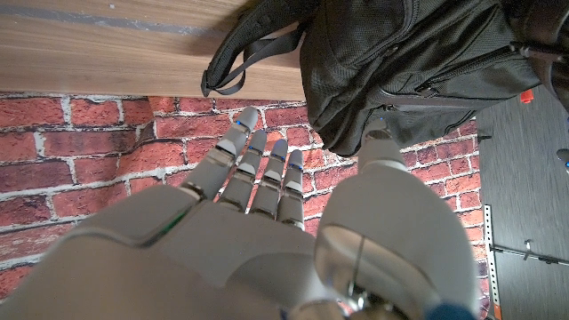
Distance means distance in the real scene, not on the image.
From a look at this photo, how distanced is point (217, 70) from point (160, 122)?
11.11 inches

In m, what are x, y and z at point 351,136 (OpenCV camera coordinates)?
(0.090, -0.040, 0.279)

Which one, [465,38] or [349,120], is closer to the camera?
[465,38]

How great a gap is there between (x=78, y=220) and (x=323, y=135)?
0.613 m

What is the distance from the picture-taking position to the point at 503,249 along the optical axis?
5.076ft

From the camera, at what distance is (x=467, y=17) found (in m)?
0.151

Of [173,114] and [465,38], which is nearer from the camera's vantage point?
[465,38]

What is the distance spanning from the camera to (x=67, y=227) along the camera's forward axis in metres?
0.473

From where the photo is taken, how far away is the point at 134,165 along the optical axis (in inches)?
18.93

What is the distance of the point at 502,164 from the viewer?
59.22 inches

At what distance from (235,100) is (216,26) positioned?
0.283 m

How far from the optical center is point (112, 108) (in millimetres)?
508

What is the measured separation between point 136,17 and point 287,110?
412 millimetres

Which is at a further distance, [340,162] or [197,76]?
[340,162]

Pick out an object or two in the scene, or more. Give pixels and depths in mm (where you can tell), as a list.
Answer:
- backpack (400, 53): 183 mm
- loose strap (241, 62)

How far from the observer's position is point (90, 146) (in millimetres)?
490

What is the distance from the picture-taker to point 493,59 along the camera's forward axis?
172 millimetres

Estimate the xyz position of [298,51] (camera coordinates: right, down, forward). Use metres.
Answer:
(0.020, -0.205, 0.378)
